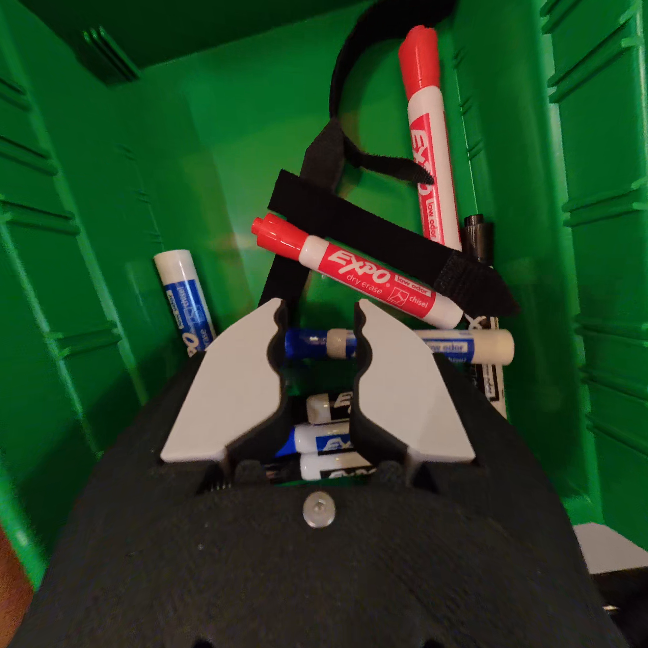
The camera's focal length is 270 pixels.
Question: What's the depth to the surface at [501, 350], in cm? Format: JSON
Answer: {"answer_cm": 14.0}

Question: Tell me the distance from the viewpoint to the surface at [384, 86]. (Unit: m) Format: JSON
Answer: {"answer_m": 0.147}

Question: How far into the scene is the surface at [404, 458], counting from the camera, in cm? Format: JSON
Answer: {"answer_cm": 6.4}

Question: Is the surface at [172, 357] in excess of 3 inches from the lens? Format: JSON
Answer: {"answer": true}

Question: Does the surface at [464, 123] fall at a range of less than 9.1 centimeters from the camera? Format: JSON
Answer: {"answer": false}

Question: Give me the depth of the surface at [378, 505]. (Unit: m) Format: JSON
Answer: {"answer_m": 0.051}

